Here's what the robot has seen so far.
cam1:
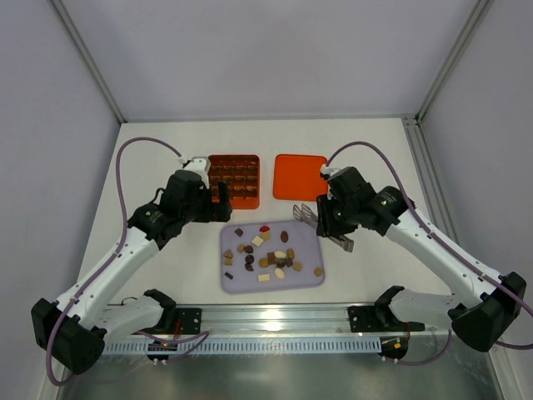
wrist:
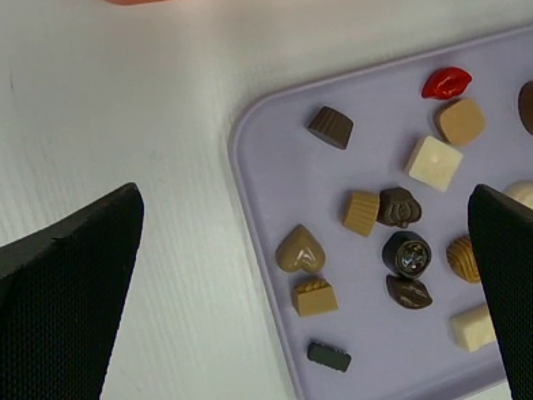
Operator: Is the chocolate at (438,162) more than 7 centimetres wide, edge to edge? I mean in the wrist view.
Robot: No.
